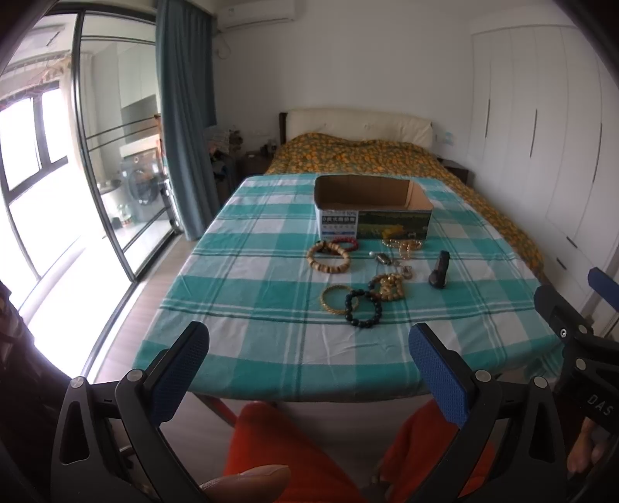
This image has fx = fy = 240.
<question>Is the spot at pixel 158,219 more distant from the camera than 3ft?
1. Yes
2. No</question>
<answer>1.</answer>
<question>What is the distance between the spot at pixel 242,380 and the spot at pixel 264,171, measured point to point?
1. 13.3ft
2. 8.4ft</question>
<answer>2.</answer>
<question>i need the depth for the spot at pixel 264,171
1. 2.3ft
2. 4.4ft
3. 16.0ft
4. 8.4ft</question>
<answer>4.</answer>
<question>which one is more distant the spot at pixel 122,205 or the spot at pixel 242,380
1. the spot at pixel 122,205
2. the spot at pixel 242,380</question>
<answer>1.</answer>
<question>Along the viewing direction, how far away is the spot at pixel 226,360?
1. 1.0ft
2. 0.5ft
3. 0.3ft</question>
<answer>1.</answer>
<question>From where this photo was taken, how far away is the spot at pixel 297,192?
1. 2.7ft
2. 4.4ft</question>
<answer>1.</answer>
<question>Depth reading at the spot at pixel 252,113?
1. 7.7ft
2. 5.4ft
3. 15.8ft
4. 11.0ft</question>
<answer>1.</answer>
